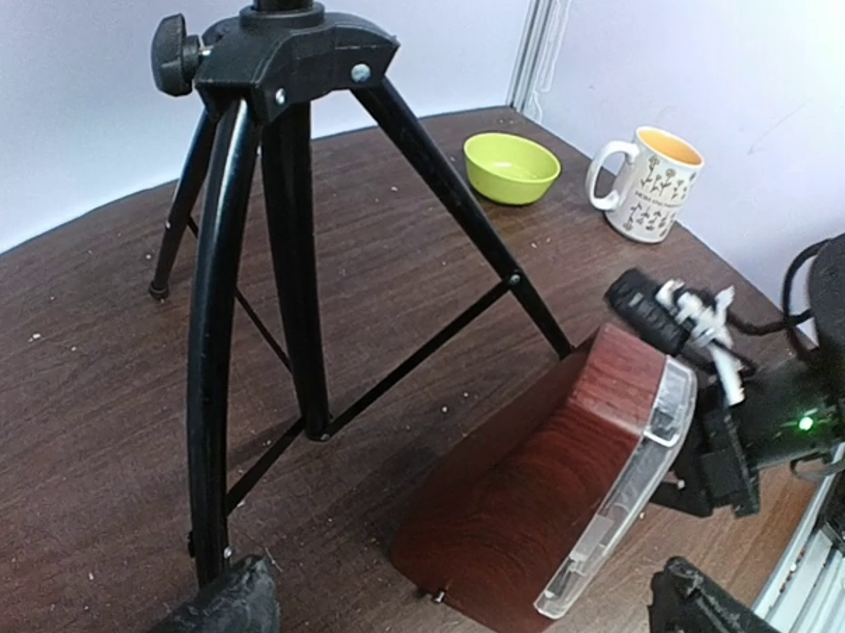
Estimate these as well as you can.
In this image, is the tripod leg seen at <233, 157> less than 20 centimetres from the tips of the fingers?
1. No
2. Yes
2
